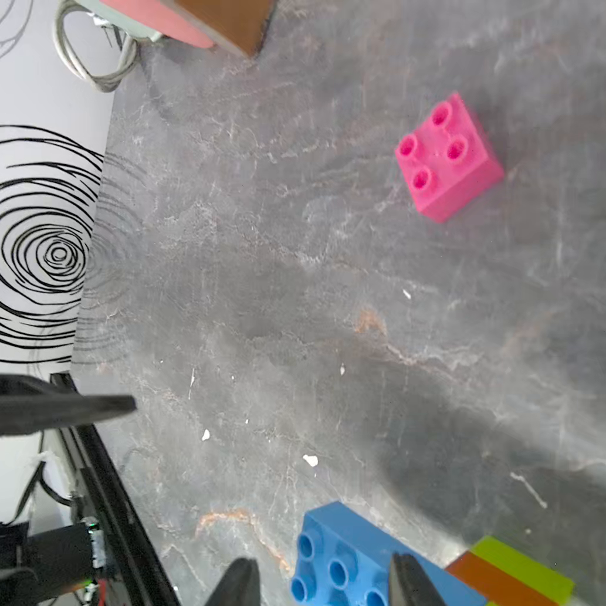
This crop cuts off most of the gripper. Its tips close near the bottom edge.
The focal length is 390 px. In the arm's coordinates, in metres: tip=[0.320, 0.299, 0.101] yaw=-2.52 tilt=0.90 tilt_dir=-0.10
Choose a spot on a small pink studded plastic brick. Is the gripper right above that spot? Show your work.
Small pink studded plastic brick: at (445, 157)
Going straight down, the gripper lands at: (479, 498)
Gap right in the image ~ 0.001 m
Gap up in the image ~ 0.125 m
Image right, in the arm's axes = (cos(yaw), sin(yaw)) = (cos(-2.52), sin(-2.52)) = (-0.813, -0.582)
Image up, in the arm's axes = (-sin(yaw), cos(yaw)) = (0.582, -0.813)
Move = gap right * image right + gap up * image up = 0.001 * (-0.813, -0.582) + 0.125 * (0.582, -0.813) = (0.072, -0.102) m
Target = tip + move = (0.320, 0.299) + (0.072, -0.102) = (0.392, 0.197) m
Length of the move = sqrt(0.072**2 + (-0.102)**2) = 0.125 m
Lined up (within 0.02 m)? 0.125 >= 0.02, so no
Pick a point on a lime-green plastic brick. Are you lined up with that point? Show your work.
Lime-green plastic brick: at (527, 570)
Going straight down, the gripper lands at: (479, 498)
Gap right in the image ~ 0.021 m
Gap up in the image ~ -0.017 m
Image right, in the arm's axes = (cos(yaw), sin(yaw)) = (cos(-2.52), sin(-2.52)) = (-0.813, -0.582)
Image up, in the arm's axes = (-sin(yaw), cos(yaw)) = (0.582, -0.813)
Move = gap right * image right + gap up * image up = 0.021 * (-0.813, -0.582) + (-0.017) * (0.582, -0.813) = (-0.027, 0.002) m
Target = tip + move = (0.320, 0.299) + (-0.027, 0.002) = (0.293, 0.301) m
Length of the move = sqrt((-0.027)**2 + 0.002**2) = 0.027 m
Lined up (within 0.02 m)? 0.027 >= 0.02, so no
